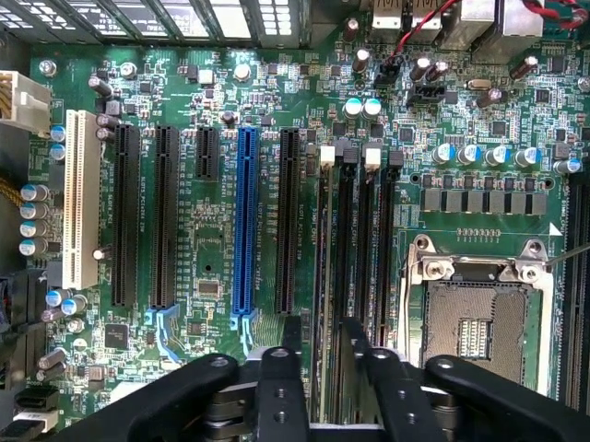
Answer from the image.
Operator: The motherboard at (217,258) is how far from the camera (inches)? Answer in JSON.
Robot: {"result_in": 7.3}
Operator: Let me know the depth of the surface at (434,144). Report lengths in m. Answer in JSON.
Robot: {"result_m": 0.181}
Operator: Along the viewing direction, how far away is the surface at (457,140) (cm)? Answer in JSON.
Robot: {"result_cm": 18.0}
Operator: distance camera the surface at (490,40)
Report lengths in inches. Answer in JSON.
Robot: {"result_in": 6.4}
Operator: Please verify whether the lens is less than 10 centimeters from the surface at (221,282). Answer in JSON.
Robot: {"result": false}
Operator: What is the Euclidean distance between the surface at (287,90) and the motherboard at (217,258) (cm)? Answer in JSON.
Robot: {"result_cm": 9.2}
